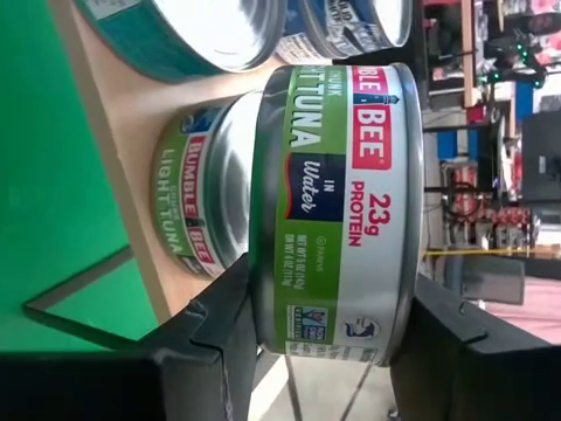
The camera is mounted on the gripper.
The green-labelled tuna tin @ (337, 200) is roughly 3.5 cm across.
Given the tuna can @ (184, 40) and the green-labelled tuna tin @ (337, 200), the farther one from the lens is the tuna can.
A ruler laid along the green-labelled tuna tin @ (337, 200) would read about 7.0 cm.
